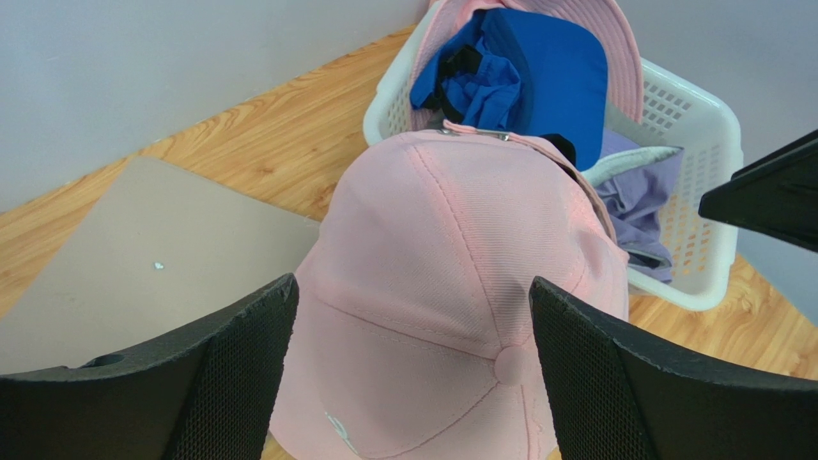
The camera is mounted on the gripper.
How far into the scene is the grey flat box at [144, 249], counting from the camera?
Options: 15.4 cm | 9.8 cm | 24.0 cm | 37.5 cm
37.5 cm

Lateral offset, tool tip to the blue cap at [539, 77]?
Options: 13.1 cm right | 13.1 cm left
13.1 cm right

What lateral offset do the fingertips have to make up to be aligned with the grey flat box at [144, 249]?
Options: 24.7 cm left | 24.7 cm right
24.7 cm left

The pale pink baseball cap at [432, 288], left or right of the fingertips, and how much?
0.7 cm right

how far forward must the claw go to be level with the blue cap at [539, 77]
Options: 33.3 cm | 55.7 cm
33.3 cm

